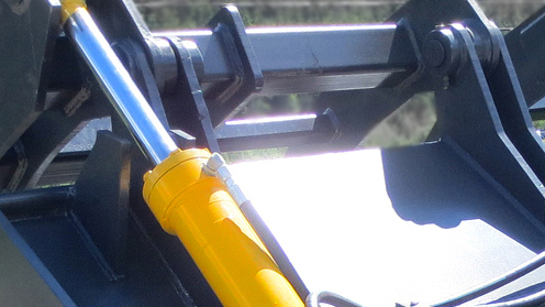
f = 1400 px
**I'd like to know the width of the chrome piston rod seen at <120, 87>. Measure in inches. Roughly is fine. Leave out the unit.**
2

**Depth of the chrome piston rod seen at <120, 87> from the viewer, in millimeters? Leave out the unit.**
2085

